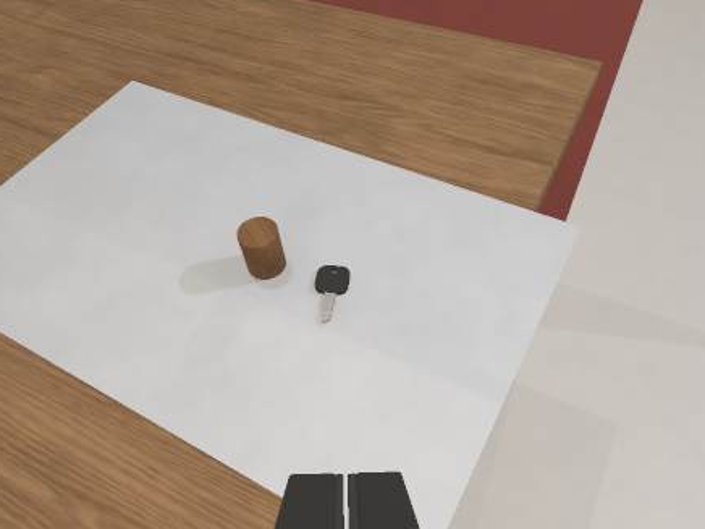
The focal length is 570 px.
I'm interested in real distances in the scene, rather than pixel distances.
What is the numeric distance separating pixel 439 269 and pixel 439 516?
0.576ft

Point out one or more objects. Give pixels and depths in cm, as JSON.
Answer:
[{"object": "key", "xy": [330, 287], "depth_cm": 41.0}, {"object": "cylinder", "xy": [262, 248], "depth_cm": 39.5}]

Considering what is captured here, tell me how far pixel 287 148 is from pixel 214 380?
0.233m

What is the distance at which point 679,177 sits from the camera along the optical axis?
1.425 metres

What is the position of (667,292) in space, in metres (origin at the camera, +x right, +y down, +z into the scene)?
(0.674, 0.060, 1.215)

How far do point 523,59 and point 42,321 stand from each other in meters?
0.494

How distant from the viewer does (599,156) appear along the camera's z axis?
1.491 meters

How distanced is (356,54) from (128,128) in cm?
24.1

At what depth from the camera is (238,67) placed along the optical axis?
1.976 feet

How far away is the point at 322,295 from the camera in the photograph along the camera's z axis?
410 millimetres

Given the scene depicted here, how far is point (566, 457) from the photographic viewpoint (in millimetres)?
1006

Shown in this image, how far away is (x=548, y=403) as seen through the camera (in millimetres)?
1072

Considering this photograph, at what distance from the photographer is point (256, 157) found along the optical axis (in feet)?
1.671

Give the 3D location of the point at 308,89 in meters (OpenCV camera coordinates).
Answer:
(-0.044, -0.171, 0.570)

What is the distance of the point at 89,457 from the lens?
0.345m
